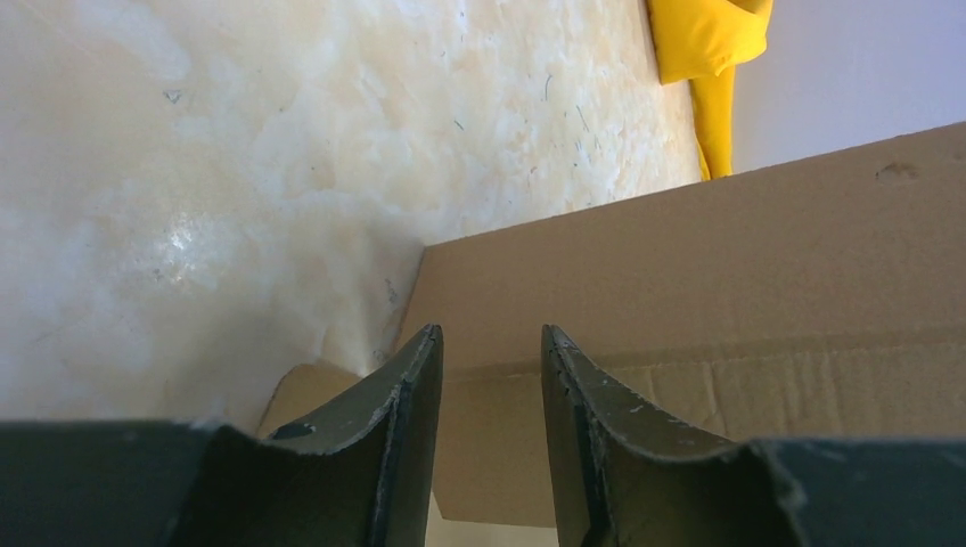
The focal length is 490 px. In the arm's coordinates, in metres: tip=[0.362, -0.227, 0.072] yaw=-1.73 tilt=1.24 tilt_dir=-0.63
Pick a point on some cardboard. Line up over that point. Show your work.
Cardboard: at (706, 275)
Spot straight below the gripper: (364, 337)
Error right in the picture ≈ 0.026 m
Error up in the picture ≈ 0.017 m
Picture right, in the arm's axes = (cos(yaw), sin(yaw)) = (cos(-1.73), sin(-1.73)) = (-0.159, -0.987)
Picture up, in the arm's axes = (-sin(yaw), cos(yaw)) = (0.987, -0.159)
Move = error right × picture right + error up × picture up = 0.026 × (-0.159, -0.987) + 0.017 × (0.987, -0.159) = (0.013, -0.028) m
New position = tip + move = (0.362, -0.227) + (0.013, -0.028) = (0.375, -0.255) m
Length of the move = √(0.013² + (-0.028)²) = 0.031 m
Already lined up (within 0.02 m)? 0.031 ≥ 0.02, so no
